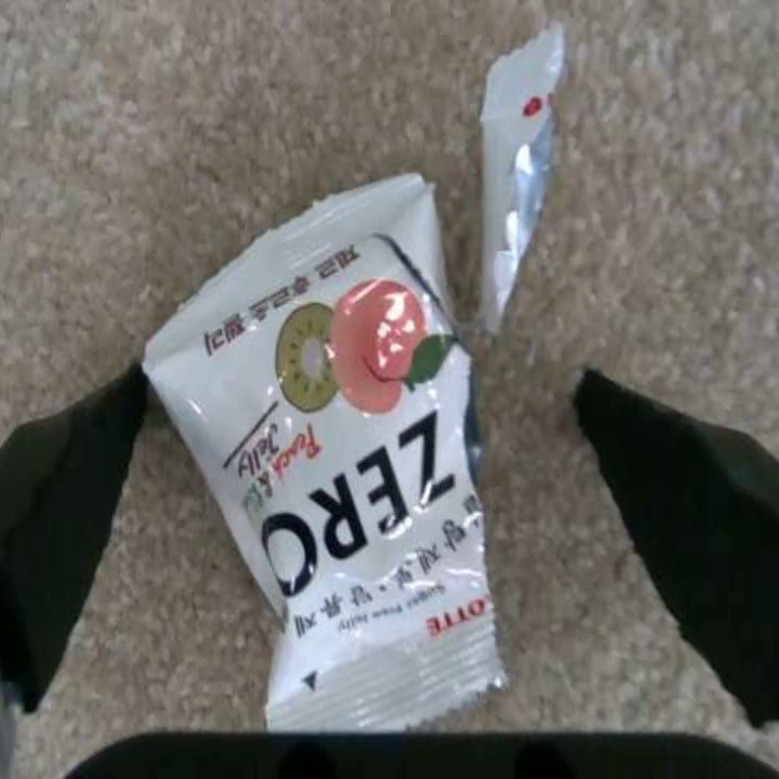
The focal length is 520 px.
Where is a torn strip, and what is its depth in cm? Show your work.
Position in the image: (518, 172)
Edges: (482, 173), (548, 181)
Size in the image = √((548 - 482)² + (181 - 173)²) = 66 px
Actual size ≈ 1.3 cm
Distance from the camera = focal length · actual size / size in the image = 520 · 1.3 / 66 = 10.2 cm
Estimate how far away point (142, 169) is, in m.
0.124
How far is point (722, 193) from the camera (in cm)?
11.6
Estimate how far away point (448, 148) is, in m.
0.120
